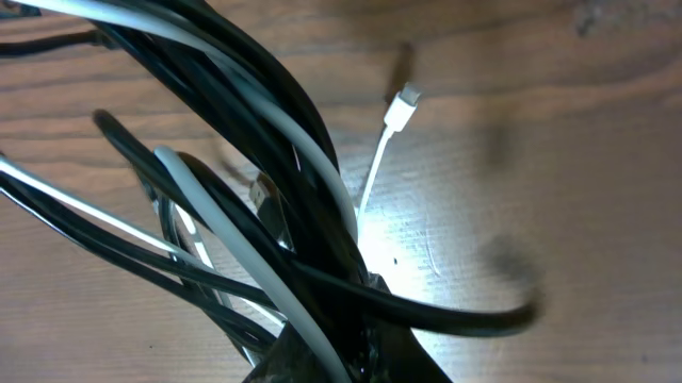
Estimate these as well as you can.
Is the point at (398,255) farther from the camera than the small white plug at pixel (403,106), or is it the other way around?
point at (398,255)
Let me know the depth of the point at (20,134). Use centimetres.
19.4
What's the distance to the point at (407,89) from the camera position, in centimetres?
16.9
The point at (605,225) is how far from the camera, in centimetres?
18.6
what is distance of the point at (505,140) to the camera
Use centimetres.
17.4
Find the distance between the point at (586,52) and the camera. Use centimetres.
15.6
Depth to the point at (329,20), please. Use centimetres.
16.0
